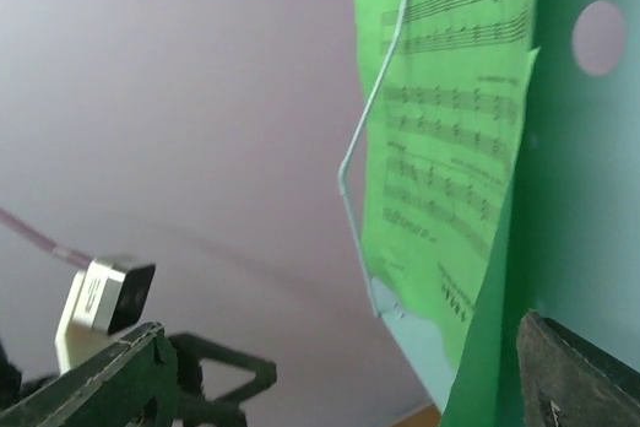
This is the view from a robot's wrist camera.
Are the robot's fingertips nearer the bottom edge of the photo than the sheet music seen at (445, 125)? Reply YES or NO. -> YES.
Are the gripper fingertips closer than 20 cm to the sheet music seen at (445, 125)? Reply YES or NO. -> YES.
